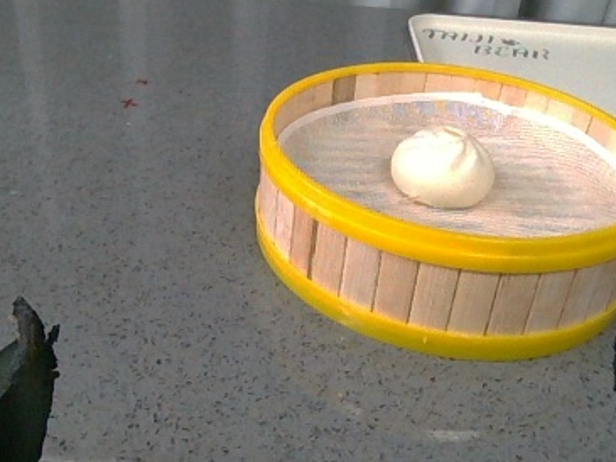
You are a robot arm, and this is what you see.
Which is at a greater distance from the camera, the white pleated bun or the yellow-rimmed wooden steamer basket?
the white pleated bun
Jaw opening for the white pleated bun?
5.6 centimeters
